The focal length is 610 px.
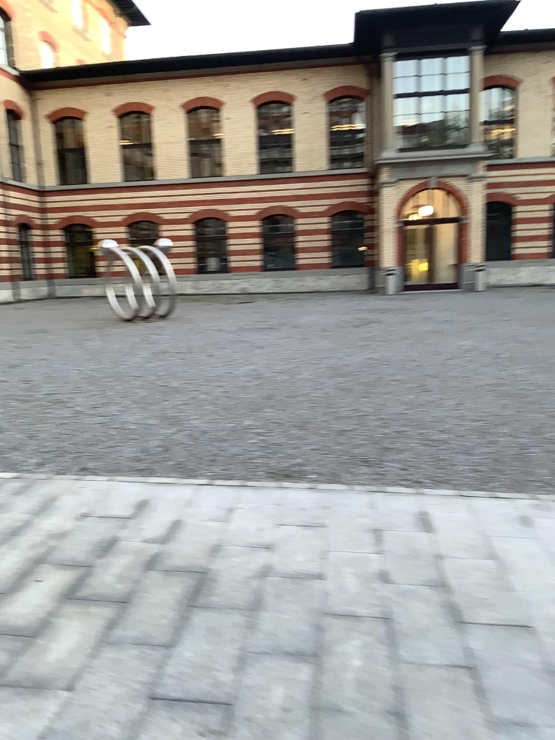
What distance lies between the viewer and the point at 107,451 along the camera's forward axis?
16.3ft

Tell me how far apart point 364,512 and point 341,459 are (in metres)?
0.99

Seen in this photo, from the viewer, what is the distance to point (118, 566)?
3119 mm

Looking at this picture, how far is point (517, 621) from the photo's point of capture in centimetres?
264

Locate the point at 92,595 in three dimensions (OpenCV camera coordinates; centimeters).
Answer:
(-86, 109, 286)

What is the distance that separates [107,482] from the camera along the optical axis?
4.34 meters

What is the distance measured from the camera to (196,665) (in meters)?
2.37

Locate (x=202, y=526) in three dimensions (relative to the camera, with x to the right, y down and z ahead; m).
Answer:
(-0.44, 0.97, 3.61)

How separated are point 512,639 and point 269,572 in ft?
3.77

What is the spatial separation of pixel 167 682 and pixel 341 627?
761 mm

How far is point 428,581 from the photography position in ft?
9.75

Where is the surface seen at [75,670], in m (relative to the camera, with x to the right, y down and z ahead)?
(-0.77, 1.18, 2.34)

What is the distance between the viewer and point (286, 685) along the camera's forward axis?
226cm

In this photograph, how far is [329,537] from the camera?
346cm

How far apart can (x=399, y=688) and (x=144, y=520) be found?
75.5 inches

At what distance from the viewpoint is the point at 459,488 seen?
4.26m
